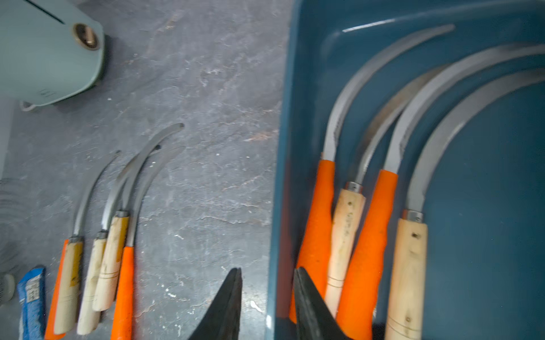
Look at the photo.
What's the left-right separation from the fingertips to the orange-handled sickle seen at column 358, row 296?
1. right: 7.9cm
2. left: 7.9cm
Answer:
1
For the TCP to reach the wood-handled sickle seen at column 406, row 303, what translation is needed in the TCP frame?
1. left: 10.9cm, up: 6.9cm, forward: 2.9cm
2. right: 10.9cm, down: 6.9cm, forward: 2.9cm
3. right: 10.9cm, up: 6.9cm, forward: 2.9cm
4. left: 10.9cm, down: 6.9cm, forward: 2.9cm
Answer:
2
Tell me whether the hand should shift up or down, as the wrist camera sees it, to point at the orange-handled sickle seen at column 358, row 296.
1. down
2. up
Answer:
1
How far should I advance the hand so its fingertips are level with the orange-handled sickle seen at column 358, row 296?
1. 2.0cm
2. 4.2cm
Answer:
2
